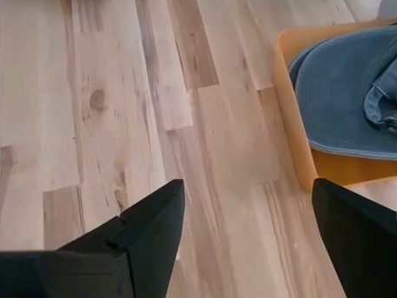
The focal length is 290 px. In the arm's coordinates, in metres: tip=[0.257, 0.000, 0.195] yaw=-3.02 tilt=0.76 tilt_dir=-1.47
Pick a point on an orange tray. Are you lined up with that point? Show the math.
Orange tray: at (291, 114)
Spot straight below the gripper: (234, 235)
Error right in the image ≈ 0.063 m
Error up in the image ≈ 0.123 m
Image right, in the arm's axes = (cos(yaw), sin(yaw)) = (cos(-3.02), sin(-3.02)) = (-0.993, -0.121)
Image up, in the arm's axes = (-sin(yaw), cos(yaw)) = (0.121, -0.993)
Move = error right × image right + error up × image up = 0.063 × (-0.993, -0.121) + 0.123 × (0.121, -0.993) = (-0.048, -0.130) m
Target = tip + move = (0.257, 0.000) + (-0.048, -0.130) = (0.209, -0.130) m
Length of the move = √((-0.048)² + (-0.130)²) = 0.139 m
Lined up (within 0.02 m)? 0.139 ≥ 0.02, so no
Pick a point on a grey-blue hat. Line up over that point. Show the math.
Grey-blue hat: at (378, 88)
Spot straight below the gripper: (234, 235)
Error right in the image ≈ 0.163 m
Error up in the image ≈ 0.152 m
Image right, in the arm's axes = (cos(yaw), sin(yaw)) = (cos(-3.02), sin(-3.02)) = (-0.993, -0.121)
Image up, in the arm's axes = (-sin(yaw), cos(yaw)) = (0.121, -0.993)
Move = error right × image right + error up × image up = 0.163 × (-0.993, -0.121) + 0.152 × (0.121, -0.993) = (-0.143, -0.171) m
Target = tip + move = (0.257, 0.000) + (-0.143, -0.171) = (0.114, -0.171) m
Length of the move = √((-0.143)² + (-0.171)²) = 0.223 m
Already lined up (within 0.02 m)? 0.223 ≥ 0.02, so no
